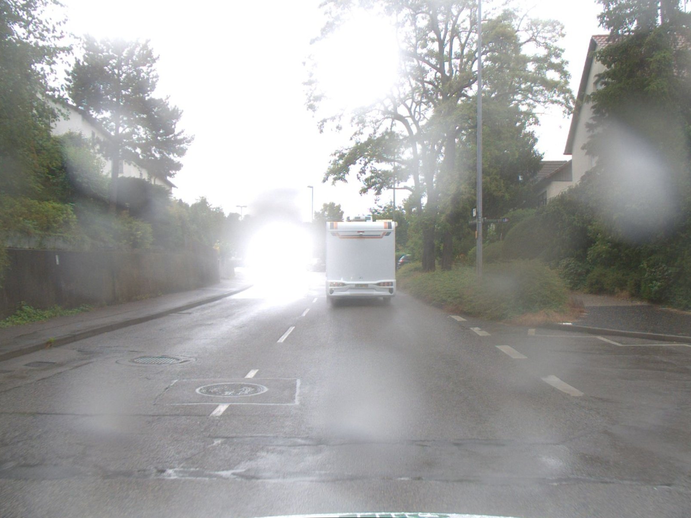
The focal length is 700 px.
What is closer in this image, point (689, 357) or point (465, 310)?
point (689, 357)

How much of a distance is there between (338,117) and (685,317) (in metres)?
20.8

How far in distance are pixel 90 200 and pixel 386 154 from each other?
1349cm

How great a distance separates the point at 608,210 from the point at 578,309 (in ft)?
12.0

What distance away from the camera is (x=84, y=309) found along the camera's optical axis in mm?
18561

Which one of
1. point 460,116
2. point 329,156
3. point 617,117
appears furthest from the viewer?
point 329,156

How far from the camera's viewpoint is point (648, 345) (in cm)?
1239

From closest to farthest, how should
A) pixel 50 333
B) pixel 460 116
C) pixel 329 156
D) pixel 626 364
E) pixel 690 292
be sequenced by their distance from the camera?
pixel 626 364
pixel 50 333
pixel 690 292
pixel 460 116
pixel 329 156

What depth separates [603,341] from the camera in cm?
1300

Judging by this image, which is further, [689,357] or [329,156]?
[329,156]

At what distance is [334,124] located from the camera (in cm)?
3420

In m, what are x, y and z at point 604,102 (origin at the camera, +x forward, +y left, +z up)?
(21.85, -8.18, 4.70)

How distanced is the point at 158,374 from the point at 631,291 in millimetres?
16262

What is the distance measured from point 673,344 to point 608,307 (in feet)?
18.0

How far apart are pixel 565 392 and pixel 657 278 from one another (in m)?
12.4

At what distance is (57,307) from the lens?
1716cm

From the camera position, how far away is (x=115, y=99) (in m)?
26.8

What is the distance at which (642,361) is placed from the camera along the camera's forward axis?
10358 mm

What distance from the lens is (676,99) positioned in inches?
786

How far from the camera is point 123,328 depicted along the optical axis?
15.7 metres

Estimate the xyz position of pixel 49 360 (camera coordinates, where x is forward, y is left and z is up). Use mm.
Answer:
(10777, 4529, -1478)

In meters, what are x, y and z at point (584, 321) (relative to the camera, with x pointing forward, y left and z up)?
(15.65, -5.39, -1.35)

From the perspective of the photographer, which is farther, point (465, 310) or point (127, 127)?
point (127, 127)
